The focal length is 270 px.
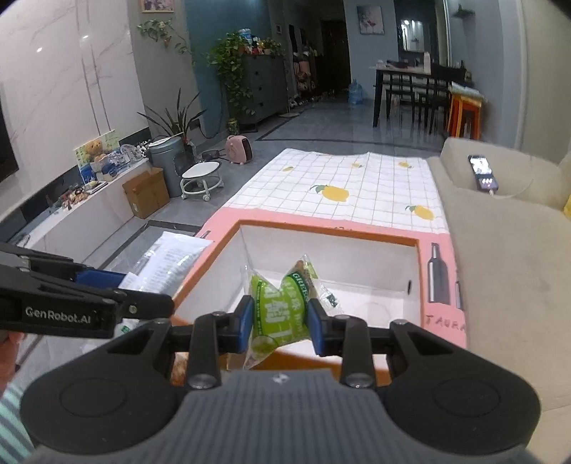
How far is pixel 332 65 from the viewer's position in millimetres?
4707

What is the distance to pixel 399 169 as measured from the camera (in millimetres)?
821

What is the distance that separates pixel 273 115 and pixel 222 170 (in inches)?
82.32

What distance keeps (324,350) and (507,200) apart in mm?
871

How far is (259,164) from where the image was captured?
2057mm

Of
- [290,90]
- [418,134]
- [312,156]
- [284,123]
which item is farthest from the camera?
[290,90]

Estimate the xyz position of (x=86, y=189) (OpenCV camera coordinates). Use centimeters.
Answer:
(-123.9, -32.7, 134.5)

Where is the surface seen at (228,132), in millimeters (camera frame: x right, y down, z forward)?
(-634, -1285, 2945)

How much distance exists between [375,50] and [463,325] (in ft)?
16.230

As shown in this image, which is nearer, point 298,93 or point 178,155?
point 178,155

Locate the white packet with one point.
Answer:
(168, 261)

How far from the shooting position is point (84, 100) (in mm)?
1247

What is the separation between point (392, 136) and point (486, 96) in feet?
3.827

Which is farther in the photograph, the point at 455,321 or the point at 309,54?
the point at 309,54

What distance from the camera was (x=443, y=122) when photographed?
270.6 centimetres

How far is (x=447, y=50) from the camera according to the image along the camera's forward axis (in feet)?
8.897

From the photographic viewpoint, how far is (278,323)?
0.131 meters

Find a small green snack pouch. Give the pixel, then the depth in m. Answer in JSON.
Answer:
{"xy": [277, 311], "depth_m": 0.133}

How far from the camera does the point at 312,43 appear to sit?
4560mm
